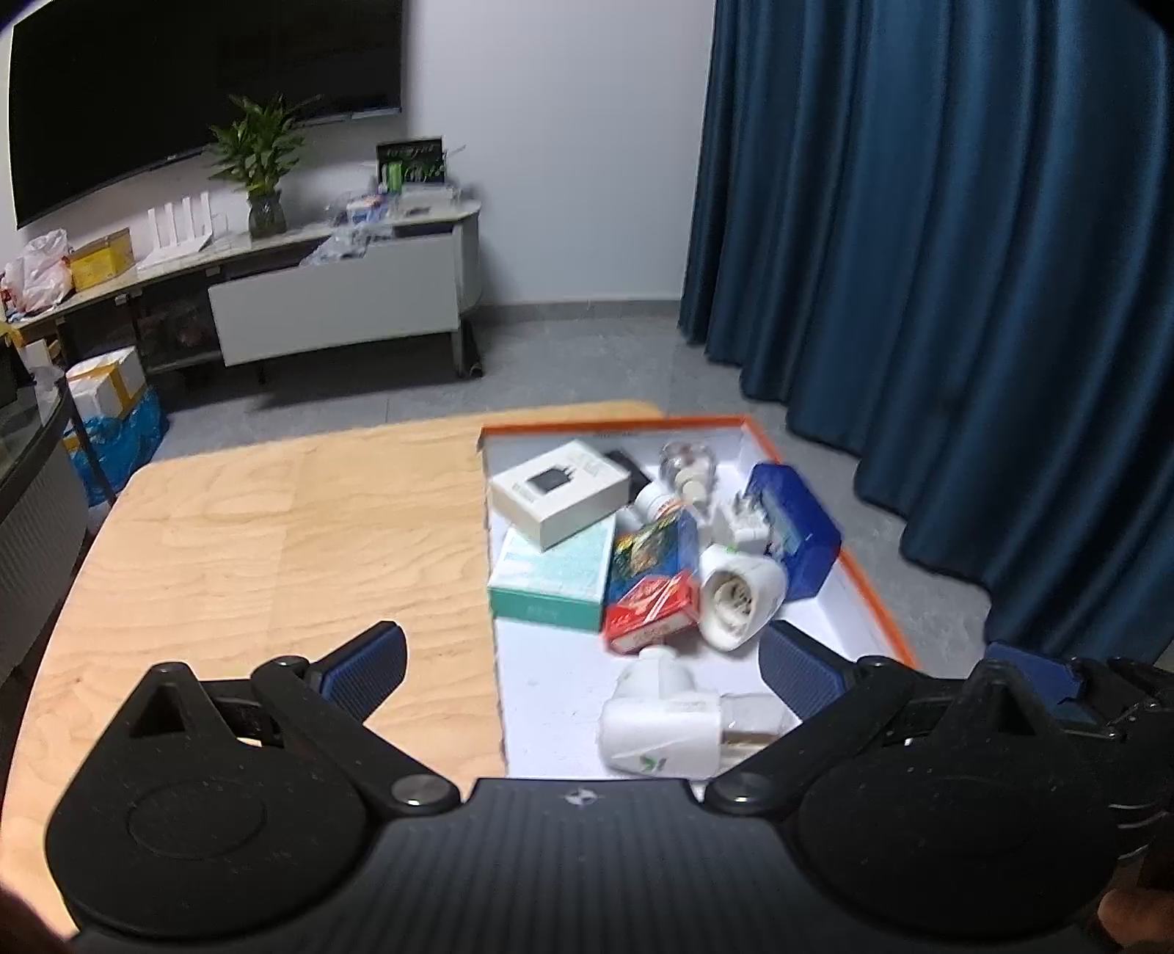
Question: Suppose a robot must pull the orange-rimmed white tray seen at column 877, row 610, not push it, so it ends up further off-centre in the image. Which side of the orange-rimmed white tray seen at column 877, row 610 should the gripper hold, right or left?
[A] left
[B] right
Answer: B

Question: Hit the blue box seen at column 793, row 536 sideways toward the nearest side edge of the frame. Which way is that, right or left?
[A] right
[B] left
Answer: A

Question: From the middle of the image, which direction, right or left, should a sideways sweep go so that it meets the TV cabinet seen at column 331, row 301 on its way to the border?
[A] left
[B] right
Answer: A

